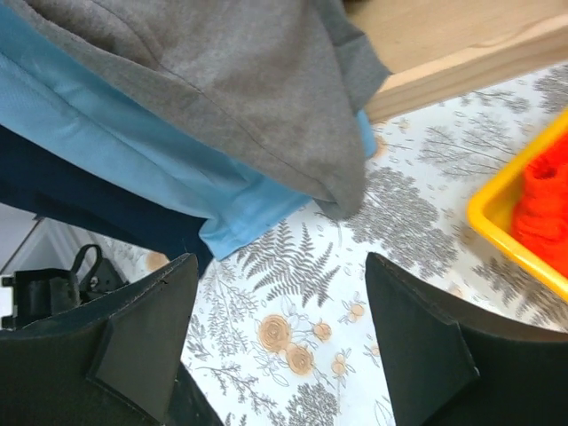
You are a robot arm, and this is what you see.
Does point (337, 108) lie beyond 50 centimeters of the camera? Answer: no
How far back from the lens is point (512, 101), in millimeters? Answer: Approximately 349 millimeters.
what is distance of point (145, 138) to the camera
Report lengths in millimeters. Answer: 306 millimeters.
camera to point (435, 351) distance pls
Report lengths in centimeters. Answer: 8 centimeters from the camera.
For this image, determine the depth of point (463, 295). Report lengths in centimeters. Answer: 32 centimeters from the camera.
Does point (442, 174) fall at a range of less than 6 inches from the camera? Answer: no
